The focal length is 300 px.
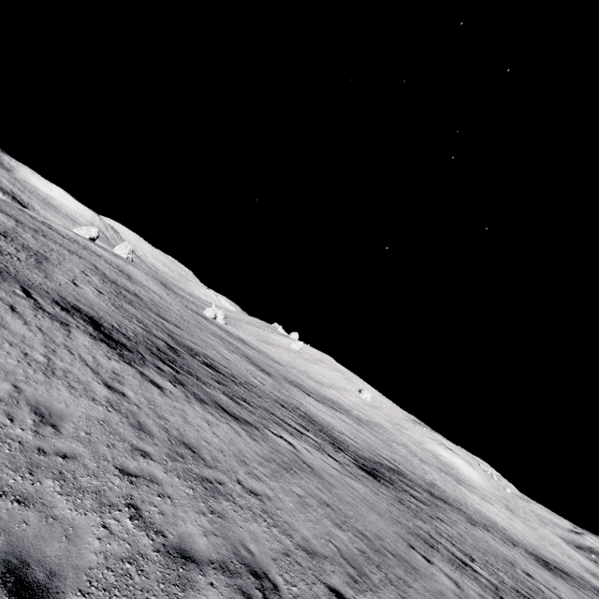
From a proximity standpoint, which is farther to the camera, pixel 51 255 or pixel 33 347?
pixel 51 255

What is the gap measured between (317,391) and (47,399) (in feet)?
175

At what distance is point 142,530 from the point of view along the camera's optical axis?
5.51 m

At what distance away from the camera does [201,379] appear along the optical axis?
18.2 metres

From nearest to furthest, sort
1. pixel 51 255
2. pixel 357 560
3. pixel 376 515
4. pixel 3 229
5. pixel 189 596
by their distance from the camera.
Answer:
pixel 189 596, pixel 357 560, pixel 376 515, pixel 3 229, pixel 51 255

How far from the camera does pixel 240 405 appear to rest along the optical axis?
1784 cm

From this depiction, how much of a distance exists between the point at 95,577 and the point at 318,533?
6928 millimetres

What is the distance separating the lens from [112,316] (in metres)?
19.4

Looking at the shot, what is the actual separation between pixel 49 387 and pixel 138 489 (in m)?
3.92

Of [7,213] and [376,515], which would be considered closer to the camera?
[376,515]

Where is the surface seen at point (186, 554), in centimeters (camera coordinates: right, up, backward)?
(-211, -477, -560)

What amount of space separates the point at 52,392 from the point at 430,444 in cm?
7775

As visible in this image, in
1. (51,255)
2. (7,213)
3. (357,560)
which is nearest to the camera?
(357,560)

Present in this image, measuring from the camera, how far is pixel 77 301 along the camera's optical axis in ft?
57.5

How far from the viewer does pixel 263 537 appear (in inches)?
293

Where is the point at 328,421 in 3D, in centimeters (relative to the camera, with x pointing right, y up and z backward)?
(325, -1392, -3412)

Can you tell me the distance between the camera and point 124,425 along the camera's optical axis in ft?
27.6

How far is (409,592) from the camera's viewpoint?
30.4 feet

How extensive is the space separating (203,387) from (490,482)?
298 feet

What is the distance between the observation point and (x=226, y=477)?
9.09 metres

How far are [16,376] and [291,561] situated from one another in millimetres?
8179

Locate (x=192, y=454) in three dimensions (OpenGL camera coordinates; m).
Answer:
(-3.28, -4.74, -9.16)

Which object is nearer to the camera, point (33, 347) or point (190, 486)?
point (190, 486)
